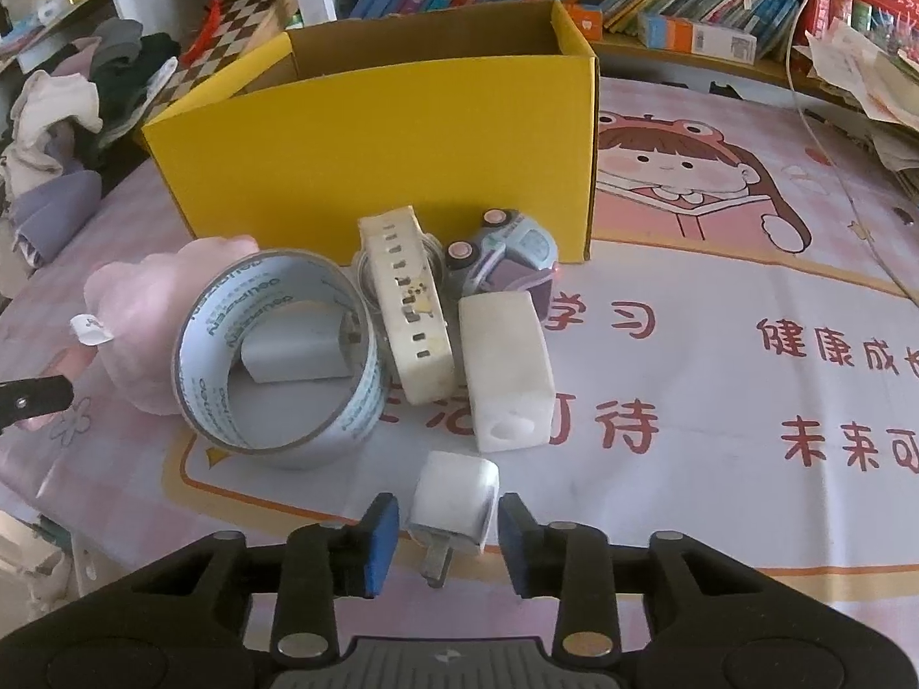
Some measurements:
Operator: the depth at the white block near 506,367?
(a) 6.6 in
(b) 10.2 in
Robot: a
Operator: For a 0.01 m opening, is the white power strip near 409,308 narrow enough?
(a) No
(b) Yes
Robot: a
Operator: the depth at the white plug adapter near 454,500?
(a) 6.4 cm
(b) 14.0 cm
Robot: b
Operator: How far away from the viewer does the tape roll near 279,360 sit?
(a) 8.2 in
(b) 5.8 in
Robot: a
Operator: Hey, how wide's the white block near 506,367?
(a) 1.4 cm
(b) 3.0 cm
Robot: b
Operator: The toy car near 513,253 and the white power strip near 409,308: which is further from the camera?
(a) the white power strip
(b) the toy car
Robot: b
